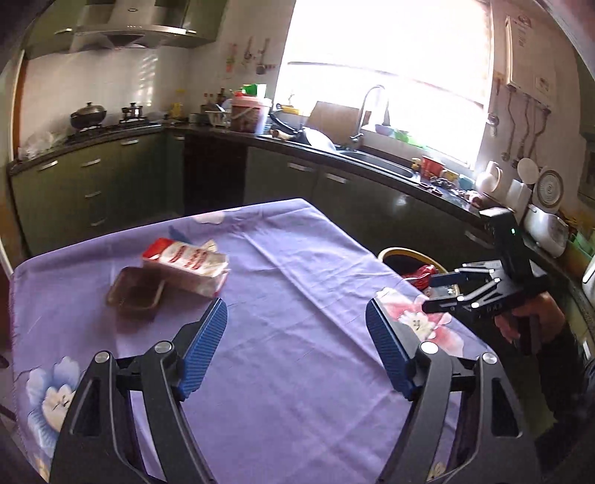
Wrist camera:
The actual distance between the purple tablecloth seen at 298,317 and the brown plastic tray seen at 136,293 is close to eight inches.
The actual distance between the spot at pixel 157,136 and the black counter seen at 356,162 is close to fifty-six inches.
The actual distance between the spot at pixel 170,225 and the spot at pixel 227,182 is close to thirty-eight inches.
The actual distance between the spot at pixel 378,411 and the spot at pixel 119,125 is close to eighty-three inches.
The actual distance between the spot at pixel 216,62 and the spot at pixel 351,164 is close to sixty-eight inches.
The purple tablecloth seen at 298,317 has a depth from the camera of eleven inches.
